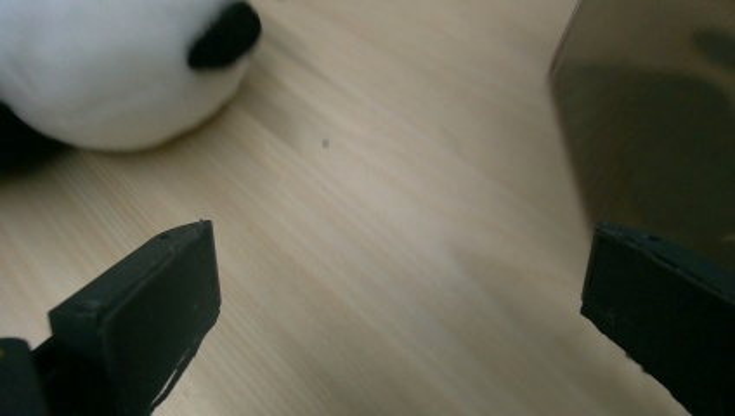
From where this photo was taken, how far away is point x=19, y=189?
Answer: ~18.5 centimetres
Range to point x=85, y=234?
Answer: ~17.6 centimetres
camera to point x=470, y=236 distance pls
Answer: ~18.8 centimetres
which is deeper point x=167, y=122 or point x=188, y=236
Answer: point x=167, y=122
